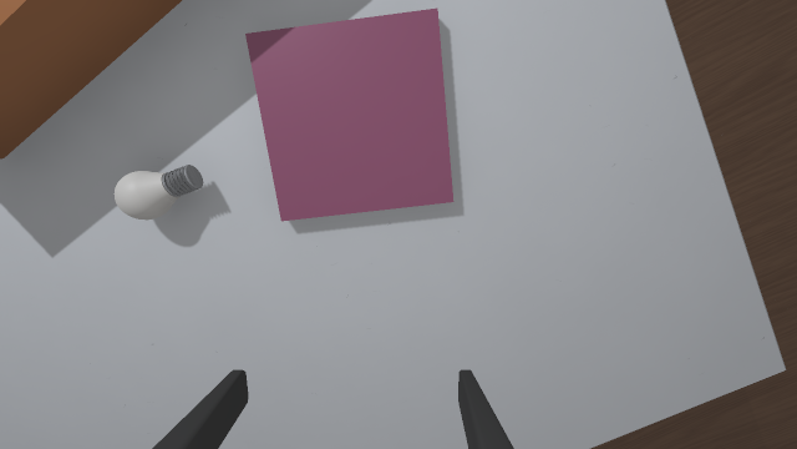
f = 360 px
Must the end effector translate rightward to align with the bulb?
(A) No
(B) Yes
A
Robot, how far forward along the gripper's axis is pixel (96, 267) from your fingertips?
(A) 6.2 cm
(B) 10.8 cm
B
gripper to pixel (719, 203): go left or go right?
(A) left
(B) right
B
